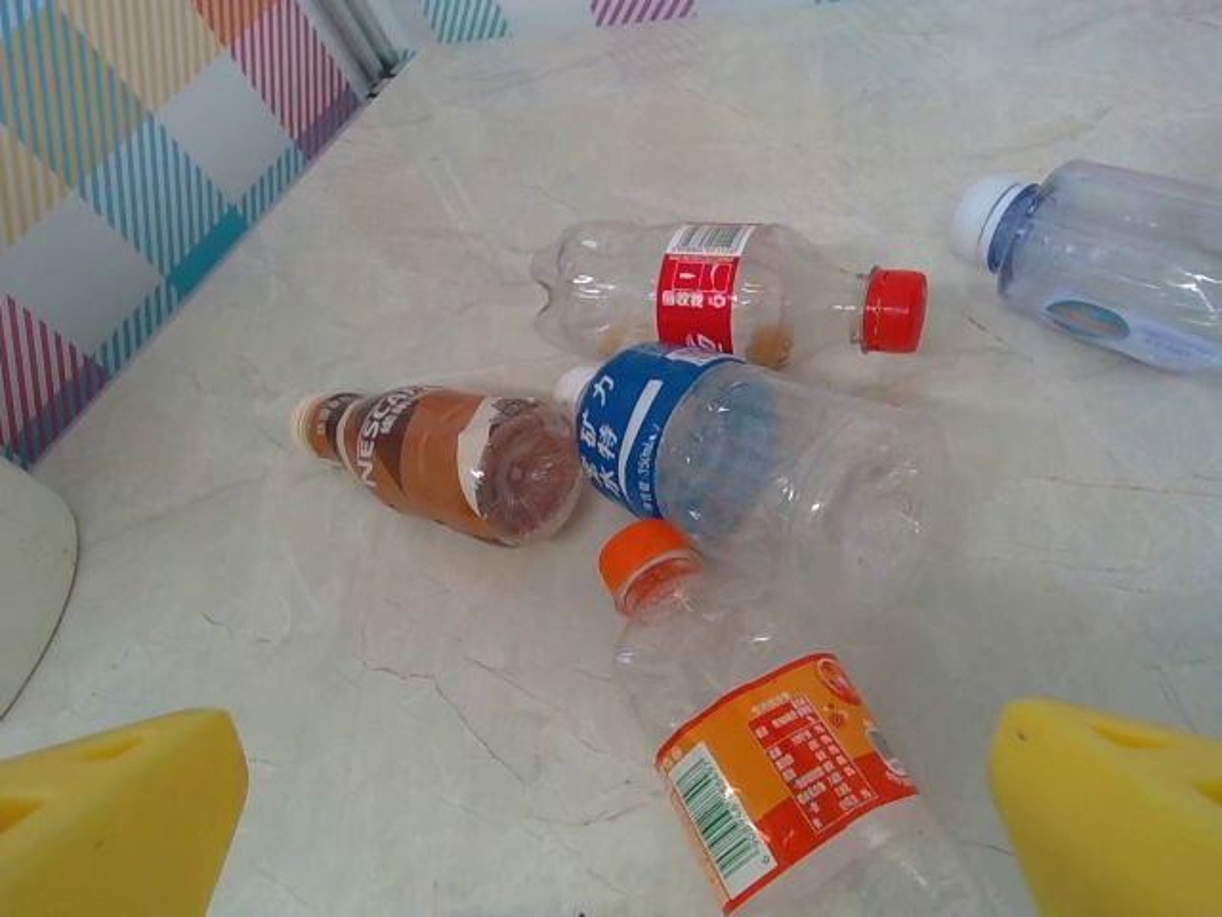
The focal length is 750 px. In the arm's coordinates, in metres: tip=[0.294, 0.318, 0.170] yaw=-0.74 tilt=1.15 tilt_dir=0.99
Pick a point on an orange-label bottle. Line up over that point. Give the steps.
Orange-label bottle: pixel (785, 767)
Where the gripper would land: (763, 880)
Gap right in the image ≈ 0.009 m
Gap up in the image ≈ 0.023 m
Image right, in the arm's axes = (cos(yaw), sin(yaw)) = (cos(-0.74), sin(-0.74)) = (0.738, -0.674)
Image up, in the arm's axes = (-sin(yaw), cos(yaw)) = (0.674, 0.738)
Move = gap right × image right + gap up × image up = 0.009 × (0.738, -0.674) + 0.023 × (0.674, 0.738) = (0.022, 0.011) m
New position = tip + move = (0.294, 0.318) + (0.022, 0.011) = (0.316, 0.329) m
Length of the move = √(0.022² + 0.011²) = 0.025 m
Lined up to begin with (within 0.02 m)? 0.025 ≥ 0.02, so no
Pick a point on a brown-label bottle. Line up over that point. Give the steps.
Brown-label bottle: pixel (449, 459)
Where the gripper would land: (763, 880)
Gap right in the image ≈ -0.092 m
Gap up in the image ≈ 0.137 m
Image right, in the arm's axes = (cos(yaw), sin(yaw)) = (cos(-0.74), sin(-0.74)) = (0.738, -0.674)
Image up, in the arm's axes = (-sin(yaw), cos(yaw)) = (0.674, 0.738)
Move = gap right × image right + gap up × image up = -0.092 × (0.738, -0.674) + 0.137 × (0.674, 0.738) = (0.024, 0.163) m
New position = tip + move = (0.294, 0.318) + (0.024, 0.163) = (0.318, 0.481) m
Length of the move = √(0.024² + 0.163²) = 0.165 m
Lined up to begin with (within 0.02 m)? 0.165 ≥ 0.02, so no
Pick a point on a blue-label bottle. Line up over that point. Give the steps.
Blue-label bottle: pixel (736, 459)
Where the gripper would land: (763, 880)
Gap right in the image ≈ 0.009 m, after correcting for the viewing angle (in raw pixels, the point is left of the landing spot)
Gap up in the image ≈ 0.111 m
Image right, in the arm's axes = (cos(yaw), sin(yaw)) = (cos(-0.74), sin(-0.74)) = (0.738, -0.674)
Image up, in the arm's axes = (-sin(yaw), cos(yaw)) = (0.674, 0.738)
Move = gap right × image right + gap up × image up = 0.009 × (0.738, -0.674) + 0.111 × (0.674, 0.738) = (0.081, 0.076) m
New position = tip + move = (0.294, 0.318) + (0.081, 0.076) = (0.375, 0.394) m
Length of the move = √(0.081² + 0.076²) = 0.111 m
Lined up to begin with (within 0.02 m)? 0.111 ≥ 0.02, so no
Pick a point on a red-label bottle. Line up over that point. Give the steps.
Red-label bottle: pixel (736, 297)
Where the gripper would land: (763, 880)
Gap right in the image ≈ 0.016 m, after correcting for the viewing angle (in raw pixels, the point is left of the landing spot)
Gap up in the image ≈ 0.188 m
Image right, in the arm's axes = (cos(yaw), sin(yaw)) = (cos(-0.74), sin(-0.74)) = (0.738, -0.674)
Image up, in the arm's axes = (-sin(yaw), cos(yaw)) = (0.674, 0.738)
Move = gap right × image right + gap up × image up = 0.016 × (0.738, -0.674) + 0.188 × (0.674, 0.738) = (0.139, 0.128) m
New position = tip + move = (0.294, 0.318) + (0.139, 0.128) = (0.433, 0.446) m
Length of the move = √(0.139² + 0.128²) = 0.189 m
Lined up to begin with (within 0.02 m)? 0.189 ≥ 0.02, so no
